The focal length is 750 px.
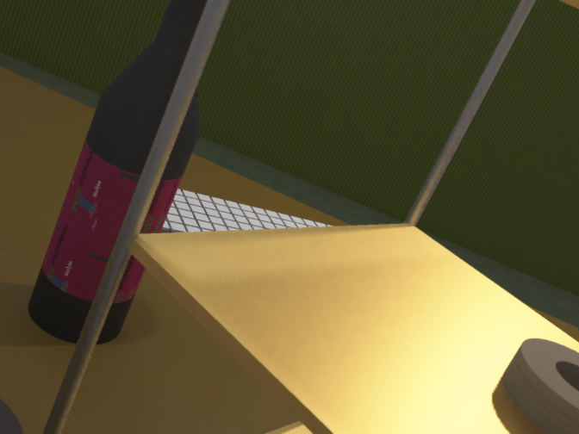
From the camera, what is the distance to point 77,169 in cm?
55.7

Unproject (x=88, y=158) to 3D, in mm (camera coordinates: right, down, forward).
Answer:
(-144, -42, 543)

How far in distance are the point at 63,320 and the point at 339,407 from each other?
0.344 m

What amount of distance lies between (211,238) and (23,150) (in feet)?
1.817

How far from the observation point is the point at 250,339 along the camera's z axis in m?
0.311

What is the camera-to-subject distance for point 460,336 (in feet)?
1.321

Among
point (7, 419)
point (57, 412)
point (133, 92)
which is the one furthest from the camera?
point (133, 92)

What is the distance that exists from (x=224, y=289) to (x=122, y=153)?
8.73 inches

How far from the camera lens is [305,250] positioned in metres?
0.420

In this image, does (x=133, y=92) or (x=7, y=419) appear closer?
(x=7, y=419)

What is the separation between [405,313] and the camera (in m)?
0.400

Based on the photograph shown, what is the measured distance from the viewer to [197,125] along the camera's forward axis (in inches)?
21.73

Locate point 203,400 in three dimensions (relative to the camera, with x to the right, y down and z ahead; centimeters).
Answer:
(-6.7, 14.4, 58.8)

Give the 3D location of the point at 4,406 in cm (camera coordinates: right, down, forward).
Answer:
(-17.4, 11.6, 46.4)

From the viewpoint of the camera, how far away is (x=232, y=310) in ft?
1.071

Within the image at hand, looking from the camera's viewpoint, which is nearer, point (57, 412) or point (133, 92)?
point (57, 412)

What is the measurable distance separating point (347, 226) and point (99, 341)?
0.237 m

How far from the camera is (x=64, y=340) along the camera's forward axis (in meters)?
0.585

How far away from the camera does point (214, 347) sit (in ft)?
2.170

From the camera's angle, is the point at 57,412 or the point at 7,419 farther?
the point at 7,419

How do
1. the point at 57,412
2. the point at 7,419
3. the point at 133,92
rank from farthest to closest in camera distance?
the point at 133,92, the point at 7,419, the point at 57,412

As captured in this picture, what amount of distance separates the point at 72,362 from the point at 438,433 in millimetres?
181

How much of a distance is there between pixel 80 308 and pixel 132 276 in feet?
0.147
